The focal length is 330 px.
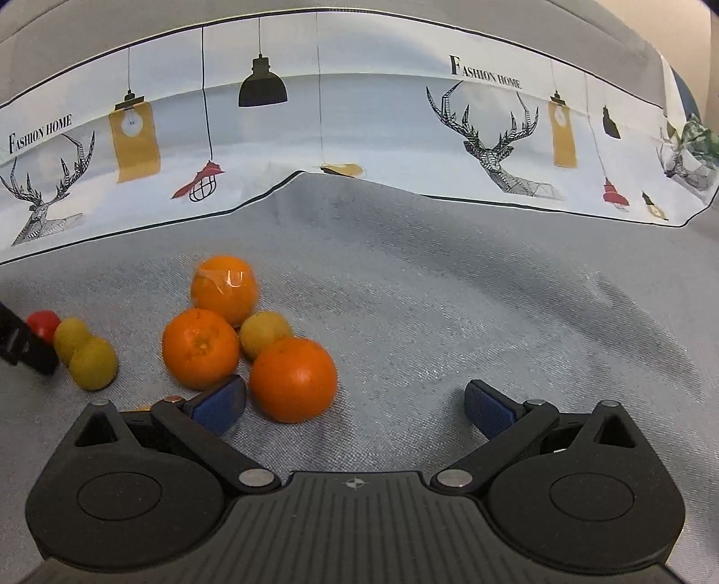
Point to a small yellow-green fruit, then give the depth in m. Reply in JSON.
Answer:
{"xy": [264, 334], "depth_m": 0.148}

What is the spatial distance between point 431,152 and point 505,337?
29.7 cm

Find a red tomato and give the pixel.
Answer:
(43,325)

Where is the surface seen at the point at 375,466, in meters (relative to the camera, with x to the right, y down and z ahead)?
(0.007, 0.062, 0.115)

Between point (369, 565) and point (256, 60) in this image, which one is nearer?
point (369, 565)

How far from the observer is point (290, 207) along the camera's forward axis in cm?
25.2

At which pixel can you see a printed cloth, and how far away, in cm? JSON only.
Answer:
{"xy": [360, 126], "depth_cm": 36.0}

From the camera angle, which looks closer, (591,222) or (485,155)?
(591,222)

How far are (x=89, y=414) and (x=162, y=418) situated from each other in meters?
0.024

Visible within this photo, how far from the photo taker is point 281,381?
12.4 centimetres

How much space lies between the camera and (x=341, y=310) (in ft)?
0.587

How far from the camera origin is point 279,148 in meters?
0.352

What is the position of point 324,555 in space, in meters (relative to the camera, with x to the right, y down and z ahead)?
(-0.005, 0.037, 0.039)

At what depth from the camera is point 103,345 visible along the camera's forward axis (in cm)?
13.2

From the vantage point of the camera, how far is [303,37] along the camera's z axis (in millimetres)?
292

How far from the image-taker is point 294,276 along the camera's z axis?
198 millimetres

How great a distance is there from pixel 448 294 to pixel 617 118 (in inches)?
24.17

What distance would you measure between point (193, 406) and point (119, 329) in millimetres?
113

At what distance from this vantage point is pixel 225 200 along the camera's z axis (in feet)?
0.905

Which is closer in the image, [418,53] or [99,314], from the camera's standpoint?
[99,314]
